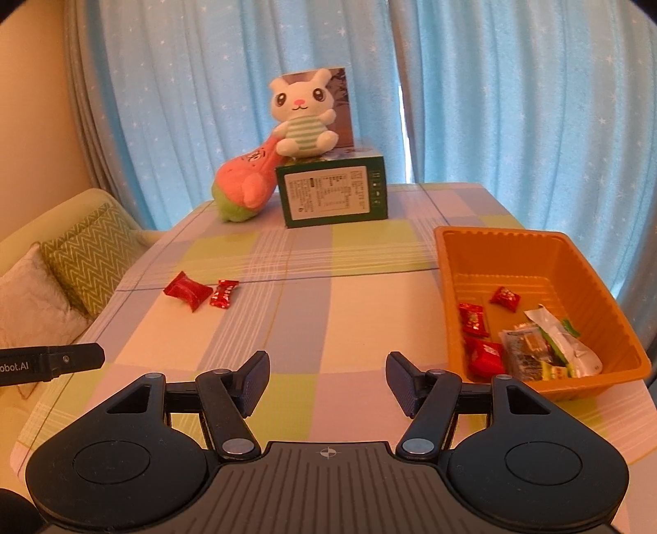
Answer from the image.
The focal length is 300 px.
Operator: please estimate depth for the spot at (232, 339)
[inches]
Robot: 14.7
Operator: Determine the distance from the spot at (232, 339) to the spot at (560, 200). [inches]
Robot: 36.5
Operator: In terms of depth, which comes first from the camera: the spot at (560, 200) or the spot at (414, 257)?
Robot: spot at (414, 257)
